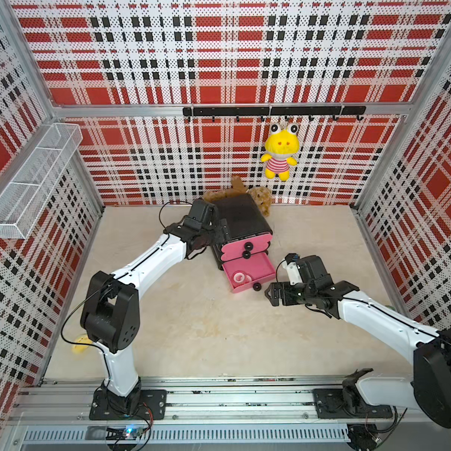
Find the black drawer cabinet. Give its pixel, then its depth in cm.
(244, 219), 97.1 cm
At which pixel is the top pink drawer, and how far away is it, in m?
(262, 238), 0.906 m
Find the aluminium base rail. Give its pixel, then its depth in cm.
(196, 411), 74.2 cm
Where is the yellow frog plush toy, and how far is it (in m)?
(282, 143), 0.935 m
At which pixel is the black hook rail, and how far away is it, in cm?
(237, 111), 90.3 cm
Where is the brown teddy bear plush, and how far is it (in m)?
(264, 197), 1.158 m
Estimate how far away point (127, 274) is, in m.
0.52
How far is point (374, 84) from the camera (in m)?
0.87
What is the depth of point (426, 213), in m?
0.89
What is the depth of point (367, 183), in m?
1.18
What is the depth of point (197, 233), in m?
0.67
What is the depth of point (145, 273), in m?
0.53
